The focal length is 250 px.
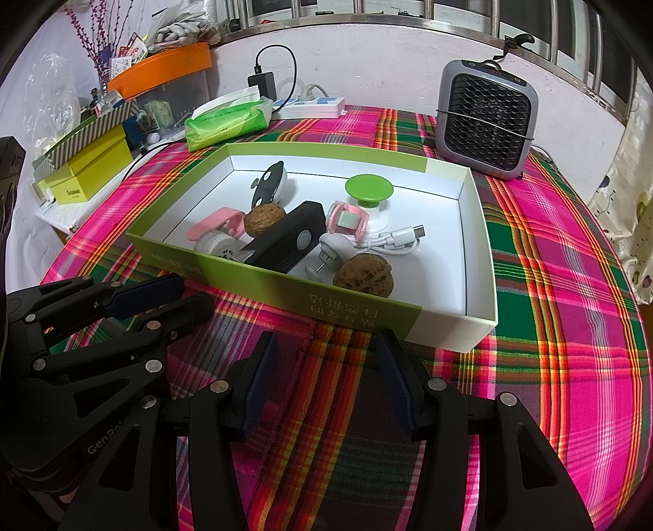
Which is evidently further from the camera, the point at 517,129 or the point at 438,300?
the point at 517,129

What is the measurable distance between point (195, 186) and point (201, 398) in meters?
0.203

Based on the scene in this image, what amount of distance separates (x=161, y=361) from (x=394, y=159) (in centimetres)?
21.1

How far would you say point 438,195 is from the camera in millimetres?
200

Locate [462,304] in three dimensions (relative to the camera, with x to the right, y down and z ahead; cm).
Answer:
(8.2, 1.8, 13.3)

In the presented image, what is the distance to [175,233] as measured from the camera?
0.190 metres

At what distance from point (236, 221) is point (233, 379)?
0.386 feet

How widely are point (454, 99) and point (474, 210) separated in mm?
155

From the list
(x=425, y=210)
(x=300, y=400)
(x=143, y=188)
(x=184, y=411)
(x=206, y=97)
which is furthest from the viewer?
(x=206, y=97)

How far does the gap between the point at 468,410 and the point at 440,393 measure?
1.2 cm

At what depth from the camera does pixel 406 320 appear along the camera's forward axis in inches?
4.17

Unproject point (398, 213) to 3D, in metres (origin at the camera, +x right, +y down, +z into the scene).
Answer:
(0.058, -0.048, 0.188)

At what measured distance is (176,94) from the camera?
39.1cm

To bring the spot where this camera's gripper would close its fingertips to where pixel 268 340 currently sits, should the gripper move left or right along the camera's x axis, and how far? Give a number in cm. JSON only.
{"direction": "left", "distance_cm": 2.6}

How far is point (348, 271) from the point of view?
4.83 inches

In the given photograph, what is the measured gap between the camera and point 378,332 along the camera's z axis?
123mm

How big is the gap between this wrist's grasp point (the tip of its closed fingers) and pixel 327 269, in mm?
45

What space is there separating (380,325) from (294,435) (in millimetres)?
67

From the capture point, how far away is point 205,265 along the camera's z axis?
130mm

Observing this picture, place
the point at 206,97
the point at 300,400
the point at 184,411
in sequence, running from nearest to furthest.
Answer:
the point at 184,411, the point at 300,400, the point at 206,97

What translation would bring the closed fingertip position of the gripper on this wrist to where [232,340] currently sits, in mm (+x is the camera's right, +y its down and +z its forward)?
(-53, 0, 2)

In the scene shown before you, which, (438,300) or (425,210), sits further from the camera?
(425,210)

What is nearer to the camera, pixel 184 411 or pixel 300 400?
pixel 184 411

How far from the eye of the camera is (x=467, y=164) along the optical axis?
242 mm

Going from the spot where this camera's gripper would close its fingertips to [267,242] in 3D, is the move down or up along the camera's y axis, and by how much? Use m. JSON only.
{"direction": "up", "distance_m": 0.054}

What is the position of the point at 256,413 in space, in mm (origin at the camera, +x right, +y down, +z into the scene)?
(-24, 48, 75)

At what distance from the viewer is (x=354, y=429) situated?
99 millimetres
